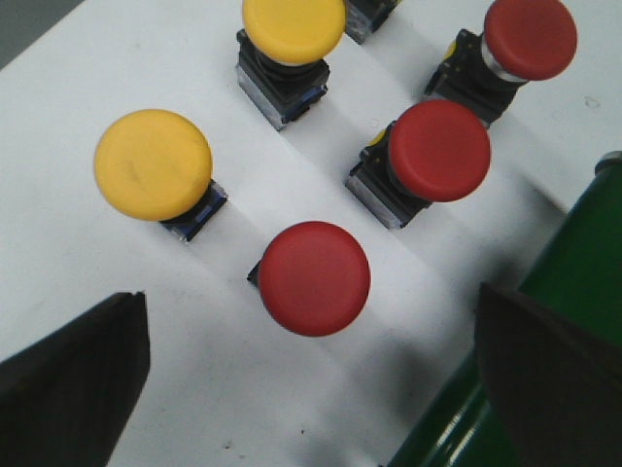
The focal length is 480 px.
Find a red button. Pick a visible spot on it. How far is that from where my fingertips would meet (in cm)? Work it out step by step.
Where the fingertips would meet: at (310, 349), depth ≈ 11.6 cm
Red button: at (314, 279), depth ≈ 16.0 cm
Forward = object depth - fingertip depth = 16.0 - 11.6 = 4.4 cm
Right of the fingertips ≈ 0.1 cm
Down from the fingertips ≈ -1.1 cm
Distance = sqrt(forward^2 + right^2 + down^2) = sqrt(4.4^2 + 0.1^2 + (-1.1)^2) = 4.5 cm
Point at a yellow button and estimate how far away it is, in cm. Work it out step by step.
Location: (152, 155)
Edge pixels: (94, 165), (211, 165)
Apparent span = 211 - 94 = 117 px
Real span ≈ 3.8 cm
Depth = focal length * real span / apparent span = 480 * 3.8 / 117 = 15.6 cm
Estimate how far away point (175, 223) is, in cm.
20.0
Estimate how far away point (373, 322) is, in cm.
23.7
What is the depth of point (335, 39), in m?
0.178
